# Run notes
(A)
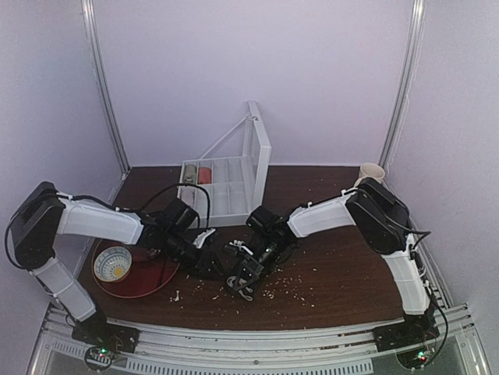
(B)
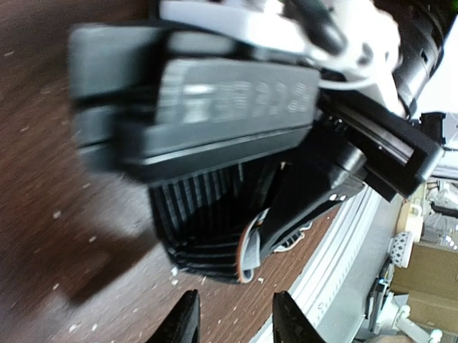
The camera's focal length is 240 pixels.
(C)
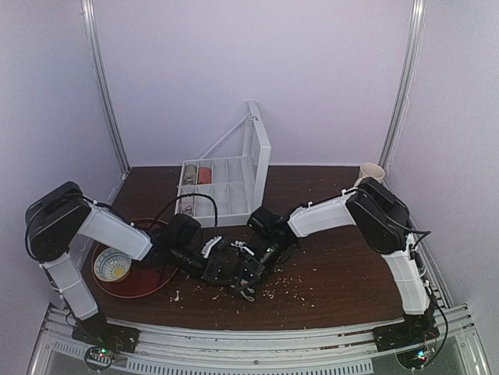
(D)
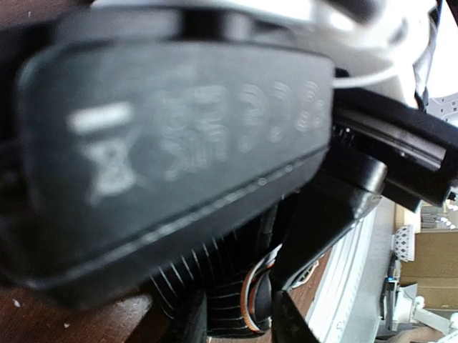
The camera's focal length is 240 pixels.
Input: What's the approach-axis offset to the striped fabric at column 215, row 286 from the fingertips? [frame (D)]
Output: 0.7 cm.
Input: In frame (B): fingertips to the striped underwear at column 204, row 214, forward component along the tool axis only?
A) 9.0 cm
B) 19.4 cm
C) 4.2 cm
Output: C
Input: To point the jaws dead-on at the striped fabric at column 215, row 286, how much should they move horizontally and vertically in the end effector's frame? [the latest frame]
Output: 1.0 cm left / 0.2 cm up.
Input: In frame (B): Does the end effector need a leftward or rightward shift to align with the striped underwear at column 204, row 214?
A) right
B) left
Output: B
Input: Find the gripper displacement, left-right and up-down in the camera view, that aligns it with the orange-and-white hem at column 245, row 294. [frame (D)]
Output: 0.3 cm right / 1.0 cm up.
